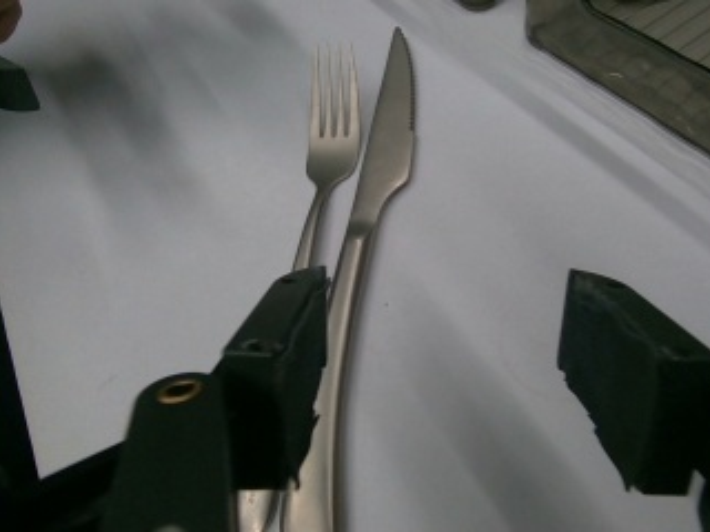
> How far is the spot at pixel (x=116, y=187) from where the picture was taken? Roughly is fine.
The depth is 244mm.
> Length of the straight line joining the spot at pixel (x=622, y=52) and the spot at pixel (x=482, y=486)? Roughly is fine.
Roughly 166mm.
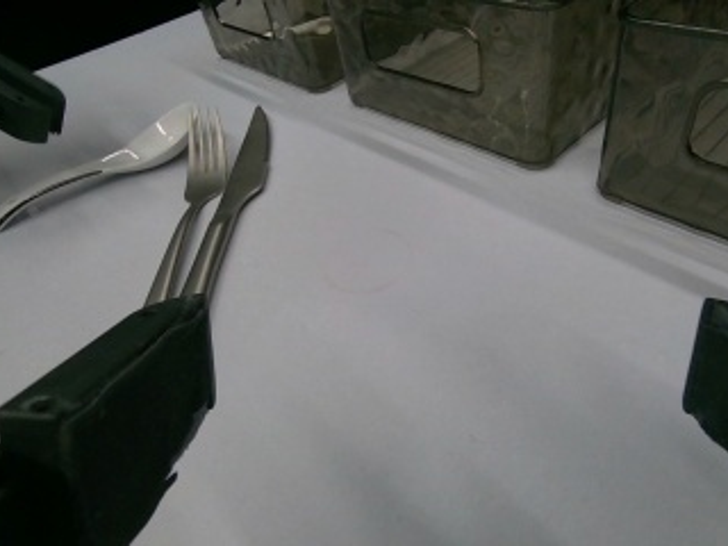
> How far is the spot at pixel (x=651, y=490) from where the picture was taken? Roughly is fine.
The depth is 130mm.
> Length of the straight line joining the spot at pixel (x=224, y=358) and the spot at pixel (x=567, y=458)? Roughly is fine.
Roughly 129mm.
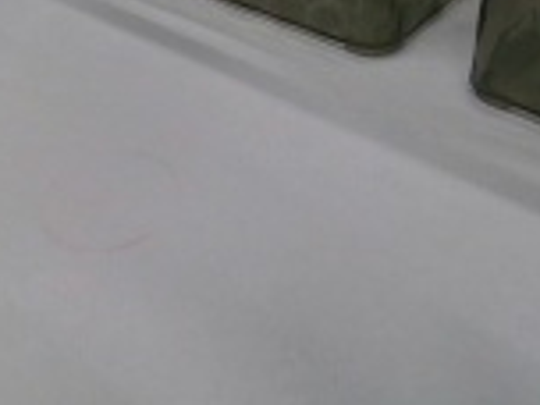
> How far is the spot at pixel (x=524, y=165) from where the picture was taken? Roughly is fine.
The depth is 210mm.
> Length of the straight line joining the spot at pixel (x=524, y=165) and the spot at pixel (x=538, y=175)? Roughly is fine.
Roughly 5mm.
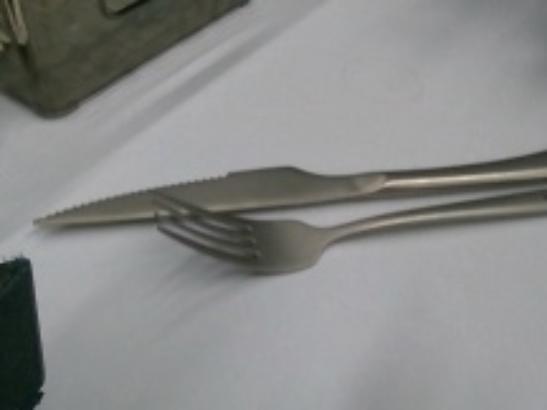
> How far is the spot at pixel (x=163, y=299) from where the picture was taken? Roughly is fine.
The depth is 174mm.
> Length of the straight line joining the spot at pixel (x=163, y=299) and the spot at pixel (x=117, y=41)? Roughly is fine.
Roughly 123mm.
